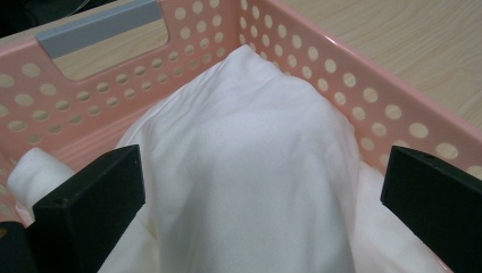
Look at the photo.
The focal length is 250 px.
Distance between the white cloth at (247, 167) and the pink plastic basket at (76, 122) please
approx. 15.8 cm

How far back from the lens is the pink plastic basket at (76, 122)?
approx. 19.0 cm

